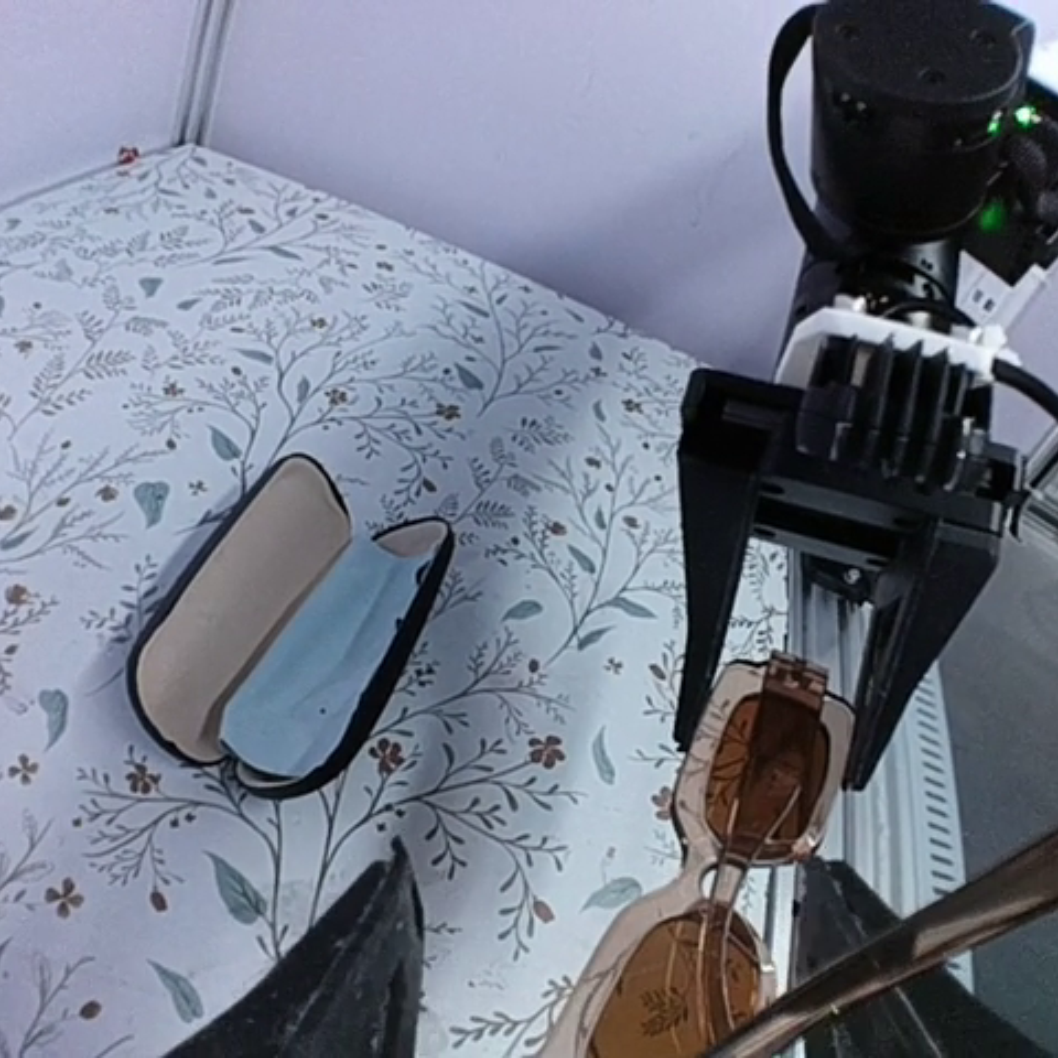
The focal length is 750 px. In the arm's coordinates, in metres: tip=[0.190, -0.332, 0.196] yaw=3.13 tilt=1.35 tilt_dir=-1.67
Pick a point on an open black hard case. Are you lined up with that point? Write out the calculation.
Open black hard case: at (285, 629)
Going straight down, the gripper lands: below the image
Offset right in the image ≈ -0.080 m
Offset up in the image ≈ 0.161 m
Image right, in the arm's axes = (cos(yaw), sin(yaw)) = (cos(3.13), sin(3.13)) = (-1.000, 0.012)
Image up, in the arm's axes = (-sin(yaw), cos(yaw)) = (-0.012, -1.000)
Move = offset right × image right + offset up × image up = -0.080 × (-1.000, 0.012) + 0.161 × (-0.012, -1.000) = (0.078, -0.162) m
New position = tip + move = (0.190, -0.332) + (0.078, -0.162) = (0.268, -0.494) m
Length of the move = √(0.078² + (-0.162)²) = 0.180 m
Lined up (within 0.02 m)? 0.180 ≥ 0.02, so no
